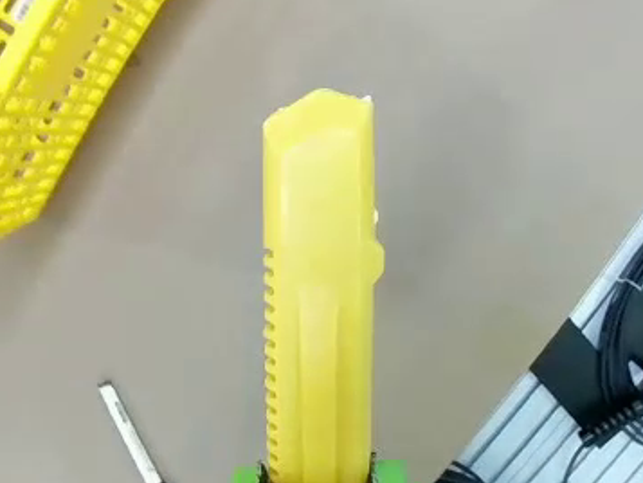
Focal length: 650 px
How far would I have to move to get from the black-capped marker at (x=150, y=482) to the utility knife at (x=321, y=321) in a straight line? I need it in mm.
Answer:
around 396mm
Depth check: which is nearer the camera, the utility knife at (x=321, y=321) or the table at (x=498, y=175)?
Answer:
the utility knife
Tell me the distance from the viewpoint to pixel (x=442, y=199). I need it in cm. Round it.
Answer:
around 44cm
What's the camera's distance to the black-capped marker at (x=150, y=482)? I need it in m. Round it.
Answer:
around 0.47m
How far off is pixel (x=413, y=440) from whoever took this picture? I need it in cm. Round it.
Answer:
around 45cm
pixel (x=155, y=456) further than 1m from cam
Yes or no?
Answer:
no
